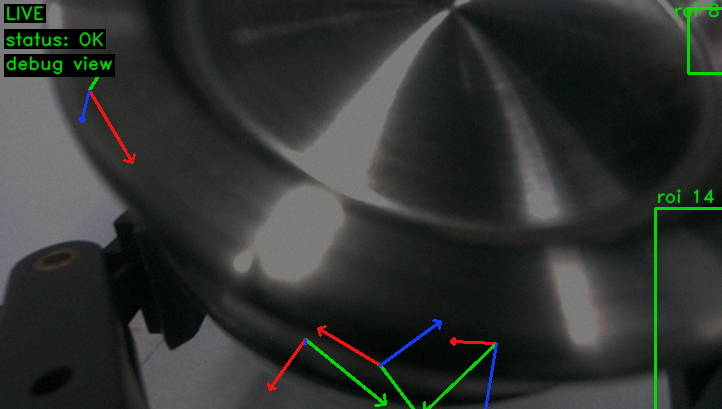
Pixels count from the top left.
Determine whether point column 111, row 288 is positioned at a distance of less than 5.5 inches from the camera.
Yes
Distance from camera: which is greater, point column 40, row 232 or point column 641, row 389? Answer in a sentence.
Point column 40, row 232 is more distant.
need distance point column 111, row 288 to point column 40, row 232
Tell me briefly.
roughly 4.3 inches
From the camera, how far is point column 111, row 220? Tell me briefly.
5.5 inches or so.
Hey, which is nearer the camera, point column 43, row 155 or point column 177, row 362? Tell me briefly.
Looks like point column 177, row 362.
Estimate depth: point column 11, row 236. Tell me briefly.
Roughly 5.3 inches.
